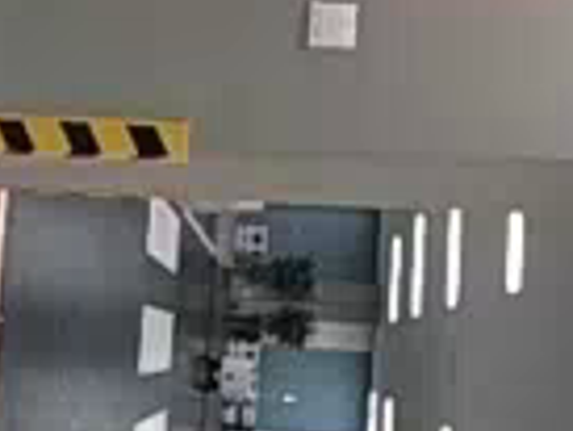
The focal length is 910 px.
- How far would I have to move to get from pixel column 495, row 98 to pixel column 512, row 265 in a straight line? [cm] Tell me briefly.
- Just about 450 cm.
- Out of pixel column 294, row 382 and pixel column 512, row 265, which is closer in? Tell me briefly.
- Pixel column 512, row 265.
- hey which is further back, pixel column 495, row 98 or pixel column 278, row 282
Tell me briefly.
- pixel column 278, row 282
- Of the two, pixel column 140, row 345 and pixel column 253, row 382, which is closest to the camera? Answer in a sentence.
- That's pixel column 140, row 345.
- i need the depth for pixel column 186, row 123
[cm] Answer in a sentence.
- It's 245 cm away.
